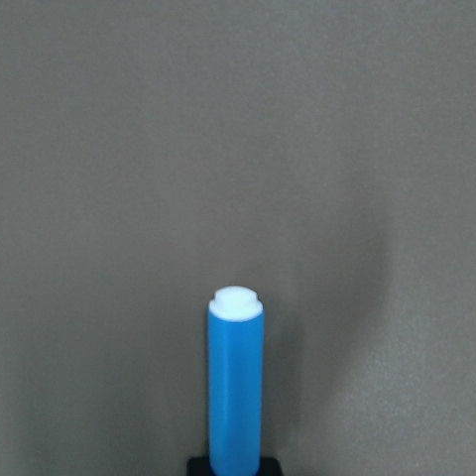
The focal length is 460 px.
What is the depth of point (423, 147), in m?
0.121
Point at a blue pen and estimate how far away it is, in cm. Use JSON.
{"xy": [236, 311], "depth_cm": 12.2}
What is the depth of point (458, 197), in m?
0.124
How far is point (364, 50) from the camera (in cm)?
11.7
